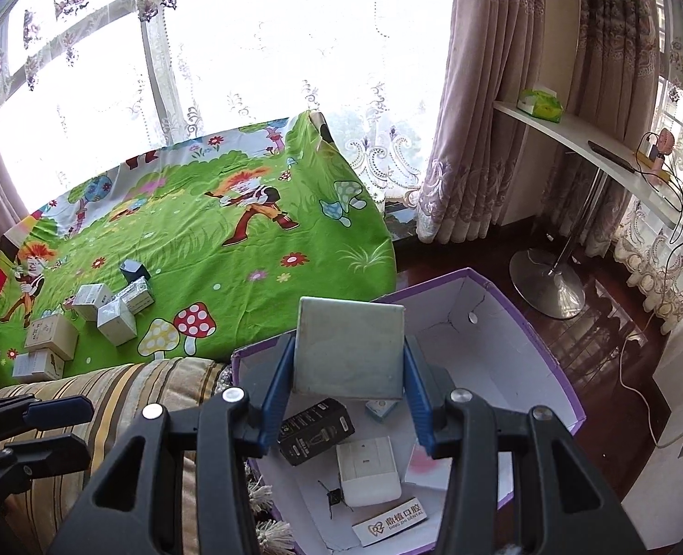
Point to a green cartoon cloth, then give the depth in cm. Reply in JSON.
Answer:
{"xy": [234, 266], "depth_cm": 36.8}

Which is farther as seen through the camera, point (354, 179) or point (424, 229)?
point (424, 229)

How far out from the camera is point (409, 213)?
1221 mm

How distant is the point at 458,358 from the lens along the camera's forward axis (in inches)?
14.61

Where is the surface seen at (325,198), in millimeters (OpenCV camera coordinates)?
(-25, -123, 430)

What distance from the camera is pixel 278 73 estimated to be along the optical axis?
0.64 m

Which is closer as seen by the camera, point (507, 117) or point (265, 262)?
point (265, 262)

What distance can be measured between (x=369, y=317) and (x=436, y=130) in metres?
0.99

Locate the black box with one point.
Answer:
[315, 430]

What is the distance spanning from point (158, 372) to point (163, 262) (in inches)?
9.07

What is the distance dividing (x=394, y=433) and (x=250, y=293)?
245 mm

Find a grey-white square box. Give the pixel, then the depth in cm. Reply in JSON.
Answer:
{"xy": [349, 354], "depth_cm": 10.7}

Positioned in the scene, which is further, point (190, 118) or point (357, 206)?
point (190, 118)

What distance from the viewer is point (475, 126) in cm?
75.4

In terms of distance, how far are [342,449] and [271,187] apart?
1.494ft

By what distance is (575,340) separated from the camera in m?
0.89

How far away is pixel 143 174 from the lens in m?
0.60

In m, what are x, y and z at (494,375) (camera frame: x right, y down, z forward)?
(0.210, 0.137, 0.336)

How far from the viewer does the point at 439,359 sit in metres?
0.37

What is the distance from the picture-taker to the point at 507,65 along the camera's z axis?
1.989 feet
